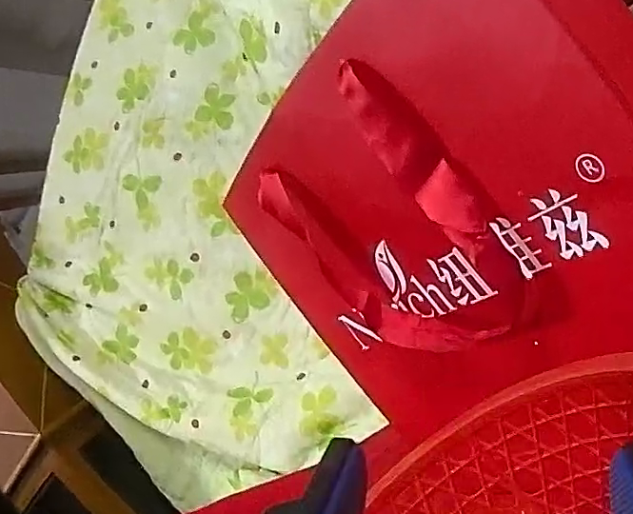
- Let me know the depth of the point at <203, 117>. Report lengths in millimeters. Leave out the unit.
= 1219
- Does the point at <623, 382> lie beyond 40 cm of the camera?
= no
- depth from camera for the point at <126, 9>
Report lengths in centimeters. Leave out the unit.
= 126.6
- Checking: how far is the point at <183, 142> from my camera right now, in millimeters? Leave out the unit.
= 1240
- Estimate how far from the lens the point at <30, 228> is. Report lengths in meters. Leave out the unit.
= 3.954
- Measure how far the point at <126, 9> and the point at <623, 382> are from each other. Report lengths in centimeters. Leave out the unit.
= 138.0
